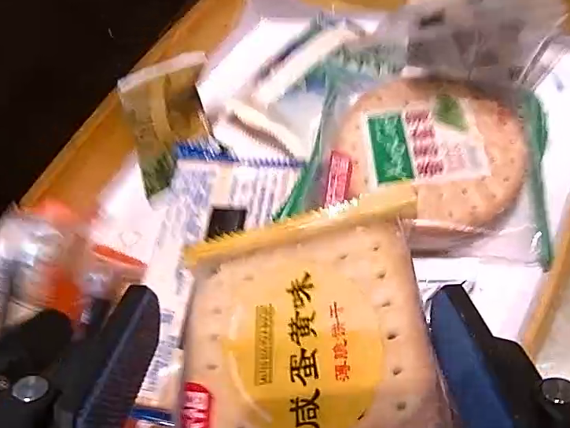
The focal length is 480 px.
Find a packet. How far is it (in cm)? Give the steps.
Position in the image: (163, 112)
Opposite edges: (133, 135), (205, 115)
Apparent size = sqrt((205 - 133)**2 + (135 - 115)**2) = 75 px
Real size ~ 3.9 cm
Depth = focal length * real size / apparent size = 480 * 3.9 / 75 = 25.0 cm
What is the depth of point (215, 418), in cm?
10.6
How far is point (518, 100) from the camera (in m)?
0.178
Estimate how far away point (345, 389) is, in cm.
10.2
